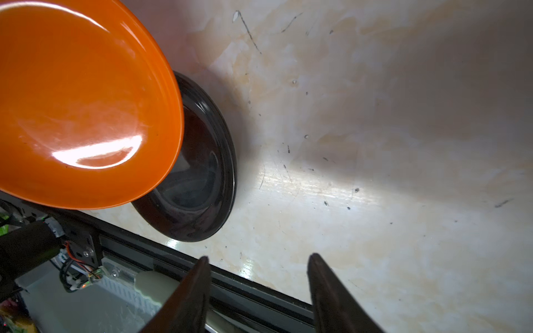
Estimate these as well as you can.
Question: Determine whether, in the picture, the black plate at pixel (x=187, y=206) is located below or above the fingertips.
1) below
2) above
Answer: 2)

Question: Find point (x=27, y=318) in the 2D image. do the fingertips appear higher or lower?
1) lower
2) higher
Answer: 2)

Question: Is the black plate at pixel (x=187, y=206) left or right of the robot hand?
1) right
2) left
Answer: 2)

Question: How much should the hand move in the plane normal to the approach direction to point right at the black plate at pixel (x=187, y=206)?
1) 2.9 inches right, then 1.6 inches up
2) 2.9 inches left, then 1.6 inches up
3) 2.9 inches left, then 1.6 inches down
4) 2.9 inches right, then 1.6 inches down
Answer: 3)

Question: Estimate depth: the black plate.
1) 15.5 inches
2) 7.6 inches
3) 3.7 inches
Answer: 2)

